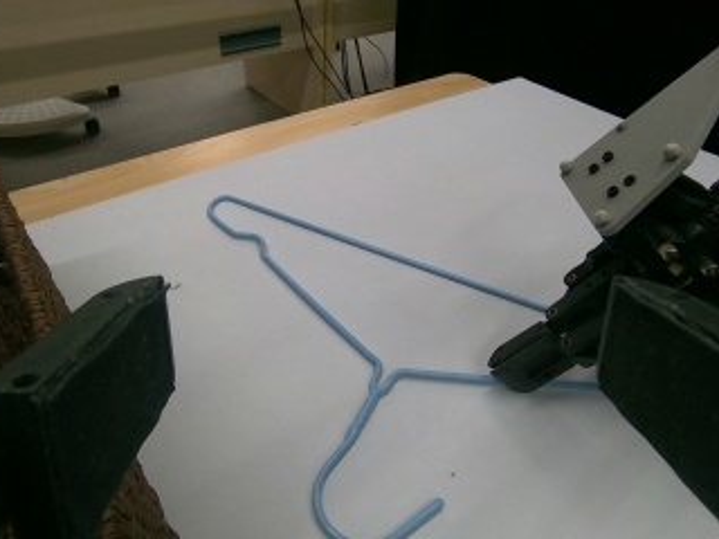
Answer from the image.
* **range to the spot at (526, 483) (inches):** 9.6
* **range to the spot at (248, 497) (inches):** 9.0
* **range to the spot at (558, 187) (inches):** 18.1
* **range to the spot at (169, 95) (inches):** 76.2
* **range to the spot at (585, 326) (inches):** 10.0
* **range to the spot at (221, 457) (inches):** 9.5
